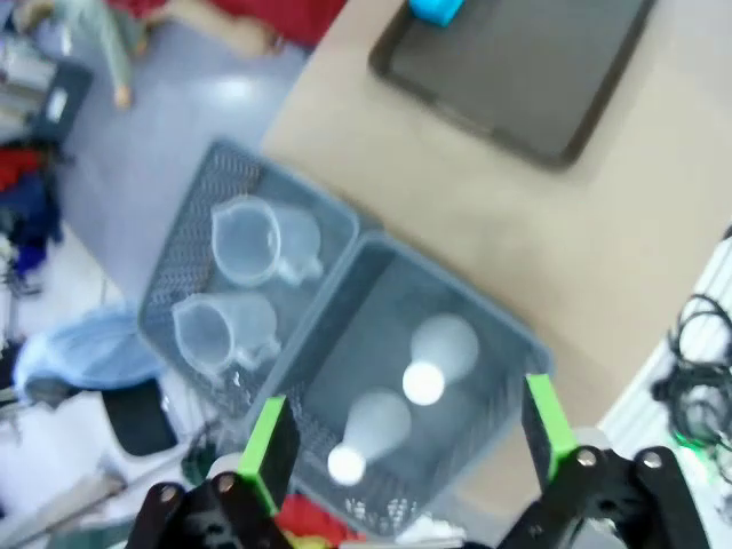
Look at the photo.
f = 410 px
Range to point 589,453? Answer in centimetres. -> 9.0
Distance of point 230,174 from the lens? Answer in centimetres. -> 50.8
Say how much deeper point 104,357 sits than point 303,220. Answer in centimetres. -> 69.8
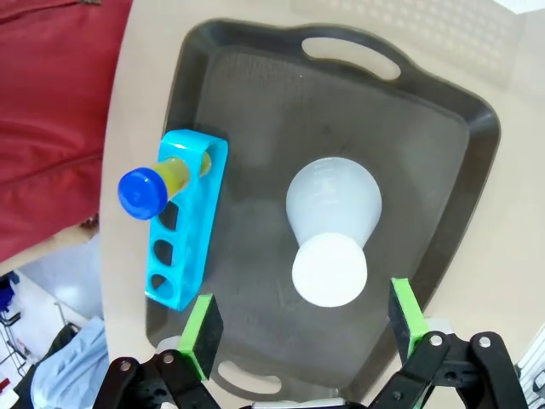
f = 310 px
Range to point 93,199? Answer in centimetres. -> 37.9
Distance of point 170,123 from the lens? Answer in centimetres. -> 26.0
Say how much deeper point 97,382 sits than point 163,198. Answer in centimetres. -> 100.7
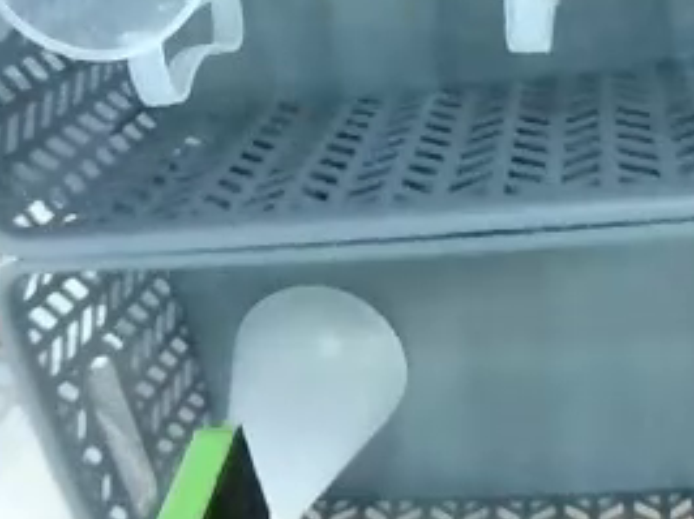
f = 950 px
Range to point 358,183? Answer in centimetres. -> 30.7
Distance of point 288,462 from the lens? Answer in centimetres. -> 37.3
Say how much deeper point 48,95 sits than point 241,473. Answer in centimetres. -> 22.1
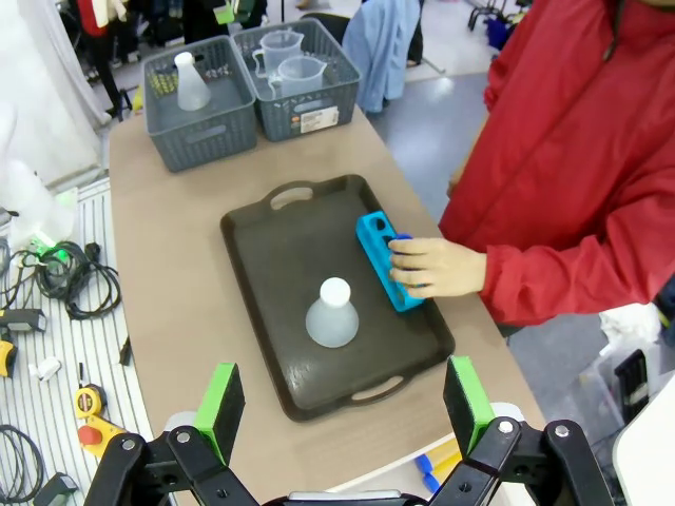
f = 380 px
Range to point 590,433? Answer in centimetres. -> 130.9
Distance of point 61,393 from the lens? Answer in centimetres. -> 64.6
